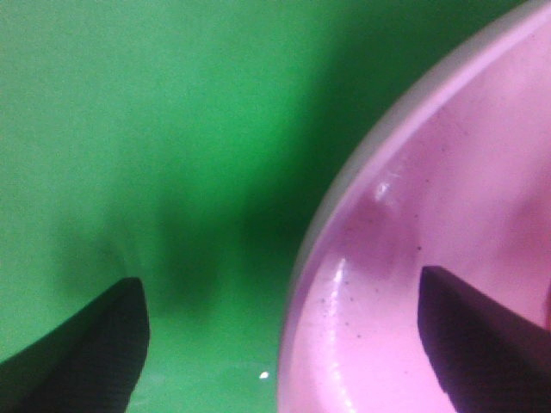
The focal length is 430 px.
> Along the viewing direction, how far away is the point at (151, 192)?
The distance between the lens and the point at (151, 192) is 4.3 in.
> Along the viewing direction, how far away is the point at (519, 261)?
The distance between the lens and the point at (519, 261) is 5.2 in.
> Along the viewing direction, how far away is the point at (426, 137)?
The distance between the lens and the point at (426, 137) is 4.4 in.
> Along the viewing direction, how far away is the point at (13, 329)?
The distance between the lens and the point at (13, 329) is 4.6 in.
